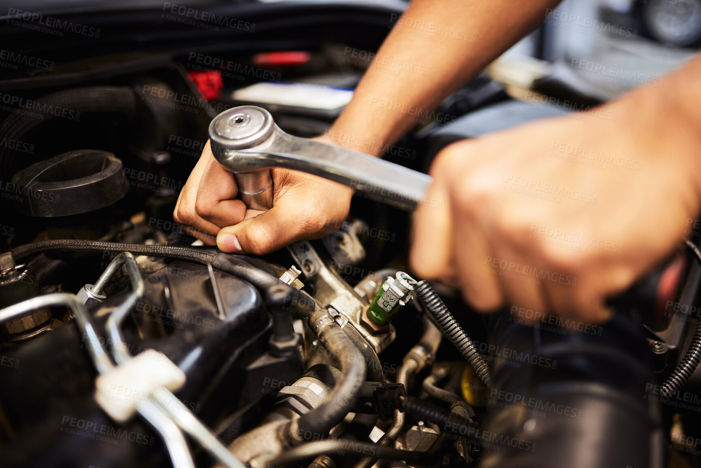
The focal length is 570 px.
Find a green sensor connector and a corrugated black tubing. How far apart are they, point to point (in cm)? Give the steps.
Green sensor connector: pixel (391, 298), depth ≈ 31.1 cm
Corrugated black tubing: pixel (453, 330), depth ≈ 29.7 cm
Offset in the image plane ≈ 3.5 cm
Depth offset = 31.1 − 29.7 = 1.4 cm
Straight-line distance = √(offset in the image plane² + depth offset²) = √(3.5² + 1.4²) = 3.8 cm
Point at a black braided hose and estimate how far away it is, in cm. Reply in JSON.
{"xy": [113, 248], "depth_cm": 30.3}
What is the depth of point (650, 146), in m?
0.207
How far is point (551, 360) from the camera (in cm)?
22.8
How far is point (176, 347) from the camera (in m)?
0.237
